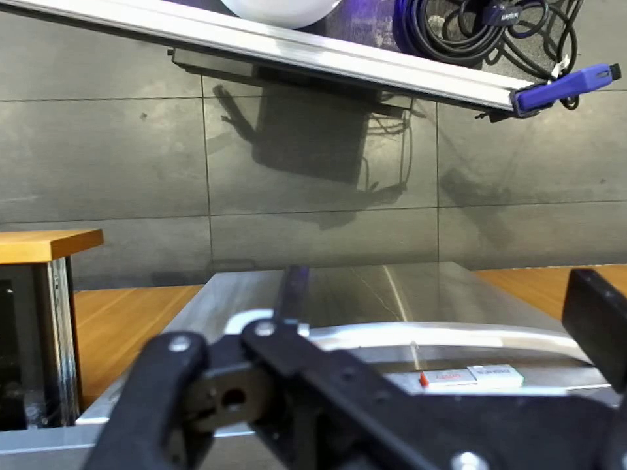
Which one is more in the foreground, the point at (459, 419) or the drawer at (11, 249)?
the point at (459, 419)

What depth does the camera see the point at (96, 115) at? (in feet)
4.1 feet

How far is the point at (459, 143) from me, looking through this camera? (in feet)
4.1 feet

